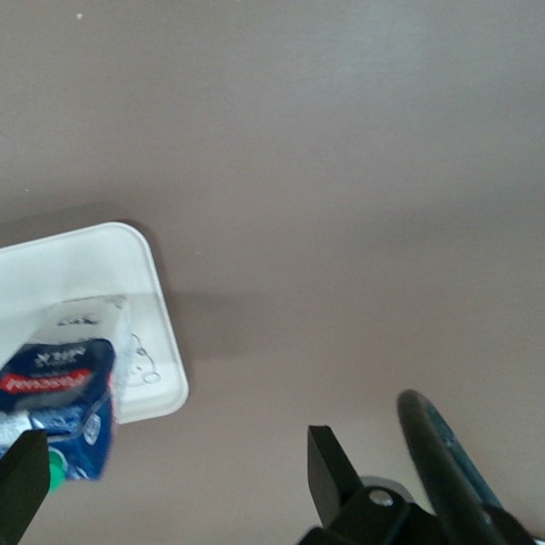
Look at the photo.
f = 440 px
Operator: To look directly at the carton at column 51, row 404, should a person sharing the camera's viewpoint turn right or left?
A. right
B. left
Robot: B. left
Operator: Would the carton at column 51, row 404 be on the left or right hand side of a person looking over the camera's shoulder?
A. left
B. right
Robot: A. left
